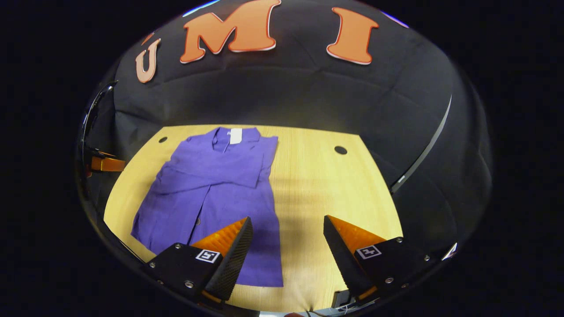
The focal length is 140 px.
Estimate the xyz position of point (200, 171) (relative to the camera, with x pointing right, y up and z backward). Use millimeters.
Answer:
(-234, -28, -352)

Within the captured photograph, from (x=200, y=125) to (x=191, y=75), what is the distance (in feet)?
1.067

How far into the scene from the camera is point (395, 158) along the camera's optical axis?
22.65 inches

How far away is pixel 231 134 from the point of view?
1.794ft

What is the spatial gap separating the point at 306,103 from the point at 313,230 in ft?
1.556

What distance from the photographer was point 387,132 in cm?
52.2

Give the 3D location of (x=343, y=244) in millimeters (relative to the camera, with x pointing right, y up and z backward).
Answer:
(47, -72, -85)

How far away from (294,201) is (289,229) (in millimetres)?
84

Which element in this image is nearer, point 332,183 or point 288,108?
point 332,183

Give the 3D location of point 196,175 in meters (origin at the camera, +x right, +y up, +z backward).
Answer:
(-0.237, -0.042, -0.337)

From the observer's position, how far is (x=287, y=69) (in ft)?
1.177

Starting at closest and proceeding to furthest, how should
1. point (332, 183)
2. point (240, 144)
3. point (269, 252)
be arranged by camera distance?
point (269, 252)
point (332, 183)
point (240, 144)

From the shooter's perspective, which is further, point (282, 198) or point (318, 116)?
point (318, 116)

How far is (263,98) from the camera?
1.560 feet

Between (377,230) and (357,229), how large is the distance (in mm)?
279

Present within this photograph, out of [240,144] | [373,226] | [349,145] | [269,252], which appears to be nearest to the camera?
[269,252]

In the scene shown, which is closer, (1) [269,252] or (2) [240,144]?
(1) [269,252]

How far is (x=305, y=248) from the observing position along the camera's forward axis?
24.1 cm

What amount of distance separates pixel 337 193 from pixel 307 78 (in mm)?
418

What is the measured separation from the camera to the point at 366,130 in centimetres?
57.4

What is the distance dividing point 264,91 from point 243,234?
49.5 centimetres

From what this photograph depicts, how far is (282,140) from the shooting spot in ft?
1.814

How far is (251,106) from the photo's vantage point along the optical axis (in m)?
0.512
